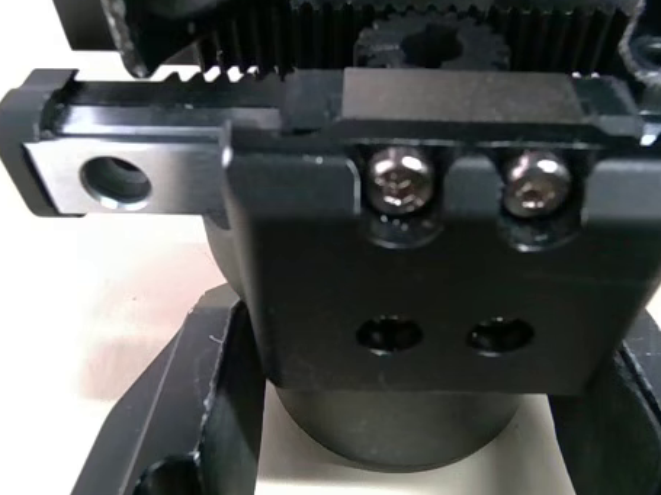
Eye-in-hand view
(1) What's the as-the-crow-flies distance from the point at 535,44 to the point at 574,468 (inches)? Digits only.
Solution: 2.1
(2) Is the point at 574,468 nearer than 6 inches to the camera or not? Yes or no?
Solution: yes
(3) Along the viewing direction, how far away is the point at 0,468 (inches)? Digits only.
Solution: 3.6
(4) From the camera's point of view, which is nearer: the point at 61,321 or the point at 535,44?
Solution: point at 535,44
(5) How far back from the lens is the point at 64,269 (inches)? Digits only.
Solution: 4.6
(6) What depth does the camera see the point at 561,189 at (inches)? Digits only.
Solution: 1.9
